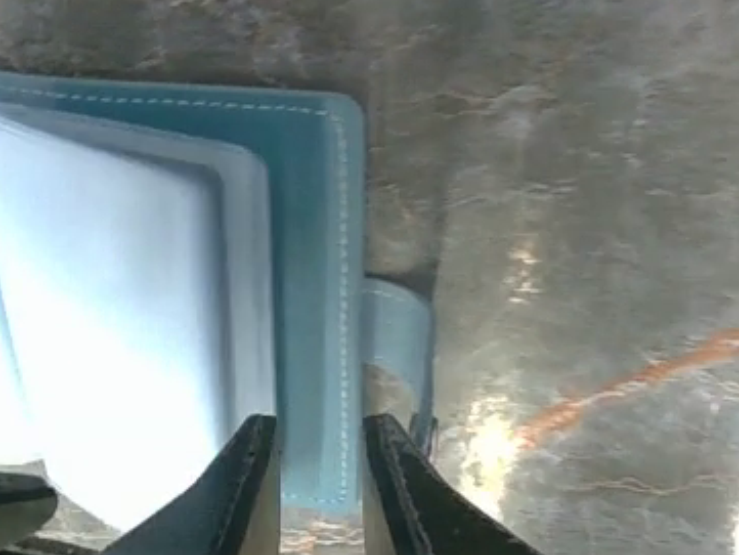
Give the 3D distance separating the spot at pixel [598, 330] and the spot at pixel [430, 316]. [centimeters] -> ~3.4 cm
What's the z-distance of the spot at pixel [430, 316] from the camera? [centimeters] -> ~18.8 cm
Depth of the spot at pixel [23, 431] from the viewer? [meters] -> ~0.210 m
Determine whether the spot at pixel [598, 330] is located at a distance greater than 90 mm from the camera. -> yes
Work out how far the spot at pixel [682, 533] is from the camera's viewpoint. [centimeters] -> ~20.9 cm
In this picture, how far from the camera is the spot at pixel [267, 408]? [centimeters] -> ~19.7 cm
